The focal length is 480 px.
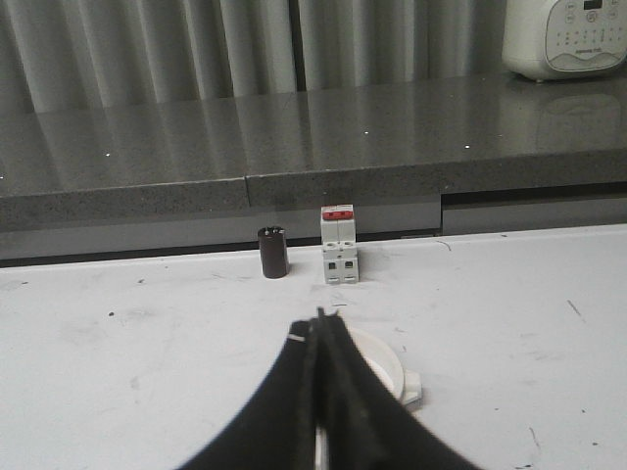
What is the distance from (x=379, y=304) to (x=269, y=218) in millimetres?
186

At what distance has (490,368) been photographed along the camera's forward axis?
377 mm

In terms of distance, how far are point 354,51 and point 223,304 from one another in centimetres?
84.9

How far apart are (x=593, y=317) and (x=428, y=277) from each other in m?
0.15

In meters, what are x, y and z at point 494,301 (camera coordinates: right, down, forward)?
(0.174, 0.073, 0.458)

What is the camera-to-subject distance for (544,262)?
1.678 ft

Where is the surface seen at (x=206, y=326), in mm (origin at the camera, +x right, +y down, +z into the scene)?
(-101, 100, 468)

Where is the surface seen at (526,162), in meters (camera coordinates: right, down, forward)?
(0.241, -0.069, 0.541)

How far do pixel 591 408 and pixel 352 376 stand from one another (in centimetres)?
32.3

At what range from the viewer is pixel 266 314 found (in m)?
0.47

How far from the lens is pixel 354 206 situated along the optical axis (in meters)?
0.58

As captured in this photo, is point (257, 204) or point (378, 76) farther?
point (378, 76)

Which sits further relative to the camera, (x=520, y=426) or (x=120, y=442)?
(x=120, y=442)

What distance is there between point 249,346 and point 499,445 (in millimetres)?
216

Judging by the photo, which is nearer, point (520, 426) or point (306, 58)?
point (520, 426)

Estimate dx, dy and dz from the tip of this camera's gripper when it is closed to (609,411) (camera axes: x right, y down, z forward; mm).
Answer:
(199, 95, 211)

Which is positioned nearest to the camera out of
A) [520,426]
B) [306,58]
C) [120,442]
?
[520,426]

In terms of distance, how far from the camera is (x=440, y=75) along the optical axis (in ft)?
3.95

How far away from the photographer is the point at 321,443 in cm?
9.2

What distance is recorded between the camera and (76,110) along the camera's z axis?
1209 mm

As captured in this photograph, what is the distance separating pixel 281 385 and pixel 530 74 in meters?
1.00

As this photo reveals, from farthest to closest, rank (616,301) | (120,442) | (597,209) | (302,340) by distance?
1. (597,209)
2. (616,301)
3. (120,442)
4. (302,340)

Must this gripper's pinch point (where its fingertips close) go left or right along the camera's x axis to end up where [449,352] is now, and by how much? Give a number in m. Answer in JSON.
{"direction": "right", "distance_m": 0.111}

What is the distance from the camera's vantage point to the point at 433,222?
1.914 ft

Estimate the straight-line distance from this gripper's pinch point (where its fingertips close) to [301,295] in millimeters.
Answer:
385

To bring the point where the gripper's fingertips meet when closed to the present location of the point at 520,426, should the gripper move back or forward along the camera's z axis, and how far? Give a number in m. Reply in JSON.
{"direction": "forward", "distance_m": 0.207}

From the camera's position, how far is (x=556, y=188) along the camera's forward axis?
1.861 ft
